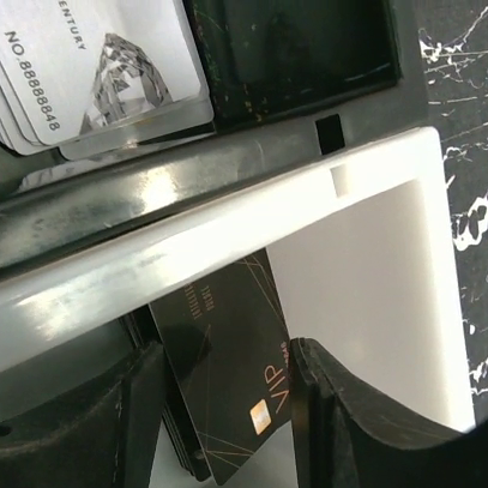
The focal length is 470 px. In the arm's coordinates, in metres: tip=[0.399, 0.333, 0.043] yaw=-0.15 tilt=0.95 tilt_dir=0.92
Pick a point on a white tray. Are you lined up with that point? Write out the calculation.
White tray: at (384, 276)
Where the gripper would land if lowered straight down: (219, 343)
Error right in the picture ≈ 0.023 m
Error up in the picture ≈ 0.024 m
Picture right, in the arm's axes = (cos(yaw), sin(yaw)) = (cos(-0.15), sin(-0.15)) = (0.989, -0.149)
Picture up, in the arm's axes = (-sin(yaw), cos(yaw)) = (0.149, 0.989)
Move = error right × picture right + error up × picture up = 0.023 × (0.989, -0.149) + 0.024 × (0.149, 0.989) = (0.026, 0.020) m
Goal = tip + move = (0.399, 0.333) + (0.026, 0.020) = (0.425, 0.353) m
Distance to move = √(0.026² + 0.020²) = 0.033 m
Lined up (within 0.02 m)? 0.033 ≥ 0.02, so no
